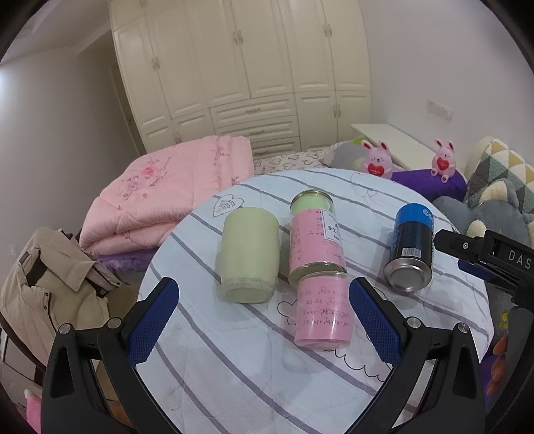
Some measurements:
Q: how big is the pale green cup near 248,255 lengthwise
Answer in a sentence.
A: I'd guess 12.3 cm.
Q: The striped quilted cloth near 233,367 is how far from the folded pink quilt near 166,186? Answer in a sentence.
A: I get 89.7 cm.
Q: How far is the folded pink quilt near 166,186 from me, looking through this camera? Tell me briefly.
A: Around 90.2 cm.
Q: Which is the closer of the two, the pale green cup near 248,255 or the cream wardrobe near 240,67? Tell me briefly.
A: Going with the pale green cup.
